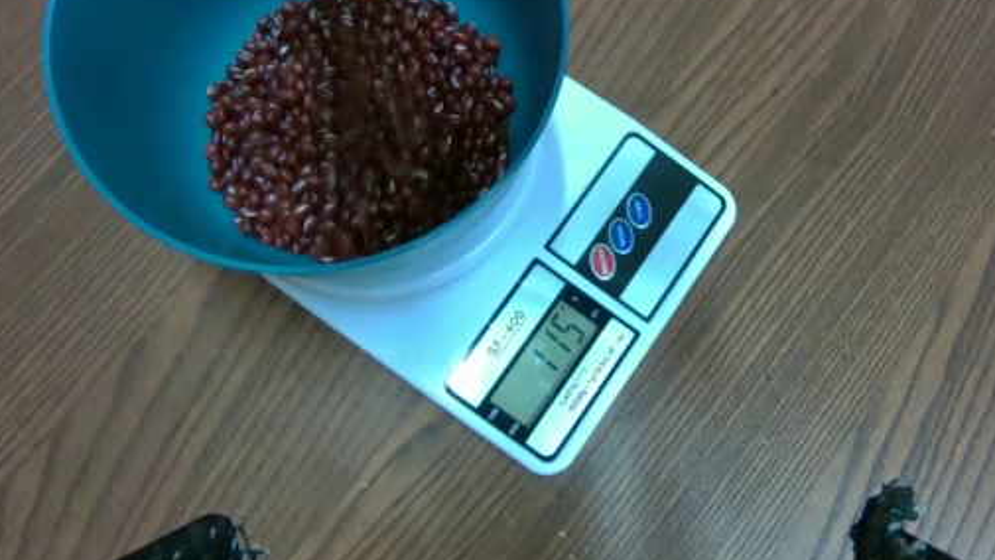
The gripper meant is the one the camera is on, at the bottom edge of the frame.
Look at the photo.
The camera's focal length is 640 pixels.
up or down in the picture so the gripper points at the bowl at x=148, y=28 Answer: up
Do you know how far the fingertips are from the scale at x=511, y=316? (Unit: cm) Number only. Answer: 17.9
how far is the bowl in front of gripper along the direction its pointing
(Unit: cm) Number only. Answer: 18.5
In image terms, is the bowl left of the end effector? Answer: Yes
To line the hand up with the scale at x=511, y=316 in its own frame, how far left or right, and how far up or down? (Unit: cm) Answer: 1.9 left and 4.2 down
